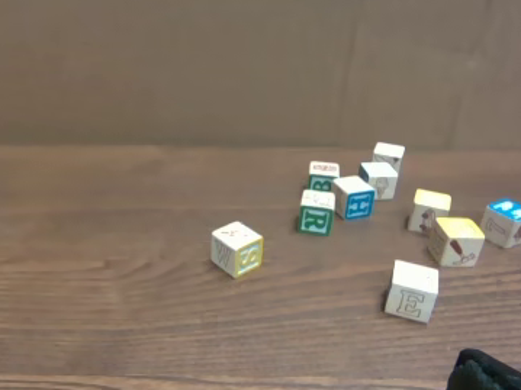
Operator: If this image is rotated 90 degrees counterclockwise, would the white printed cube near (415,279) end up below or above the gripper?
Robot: Above
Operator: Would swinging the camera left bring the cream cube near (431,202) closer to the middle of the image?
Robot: No
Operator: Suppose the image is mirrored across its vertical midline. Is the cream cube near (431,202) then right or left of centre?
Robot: Left
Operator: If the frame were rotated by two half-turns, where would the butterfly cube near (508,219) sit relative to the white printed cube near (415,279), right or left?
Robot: Right
